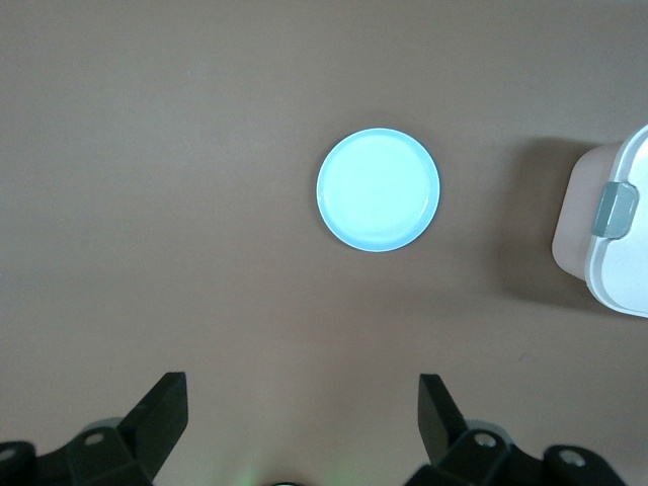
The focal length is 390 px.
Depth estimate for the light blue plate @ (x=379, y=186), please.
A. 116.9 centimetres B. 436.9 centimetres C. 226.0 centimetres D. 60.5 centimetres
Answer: D
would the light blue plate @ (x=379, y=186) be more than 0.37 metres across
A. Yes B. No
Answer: B
